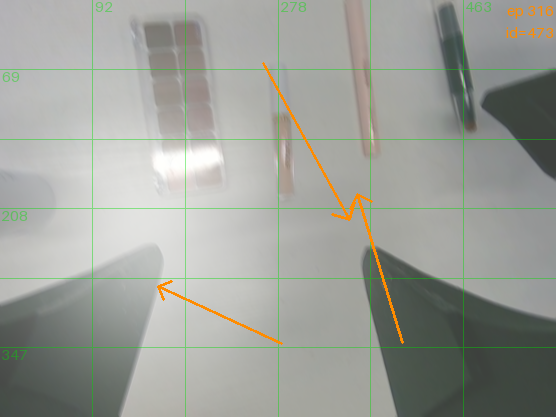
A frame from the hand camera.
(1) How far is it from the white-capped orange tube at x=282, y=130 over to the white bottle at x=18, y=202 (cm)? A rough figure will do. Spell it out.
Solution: Eighteen centimetres
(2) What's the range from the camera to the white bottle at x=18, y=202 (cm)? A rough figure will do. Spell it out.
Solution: Twenty centimetres
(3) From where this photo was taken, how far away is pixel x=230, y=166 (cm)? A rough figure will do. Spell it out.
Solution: Twenty-seven centimetres
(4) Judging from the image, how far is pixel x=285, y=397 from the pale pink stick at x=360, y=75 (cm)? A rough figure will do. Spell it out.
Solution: Twenty-eight centimetres
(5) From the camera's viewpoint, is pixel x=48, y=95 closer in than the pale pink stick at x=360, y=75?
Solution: Yep
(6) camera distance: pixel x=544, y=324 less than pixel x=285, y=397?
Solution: Yep
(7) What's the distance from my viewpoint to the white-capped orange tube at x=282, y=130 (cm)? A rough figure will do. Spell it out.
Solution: Twenty-seven centimetres
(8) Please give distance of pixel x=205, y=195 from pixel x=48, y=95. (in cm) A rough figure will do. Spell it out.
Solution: Thirteen centimetres
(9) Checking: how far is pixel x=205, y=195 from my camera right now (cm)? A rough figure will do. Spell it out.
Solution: Twenty-seven centimetres
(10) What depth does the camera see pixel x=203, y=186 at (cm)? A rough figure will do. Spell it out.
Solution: Twenty-six centimetres
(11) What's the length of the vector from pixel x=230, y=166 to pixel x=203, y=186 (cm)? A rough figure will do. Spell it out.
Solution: Three centimetres
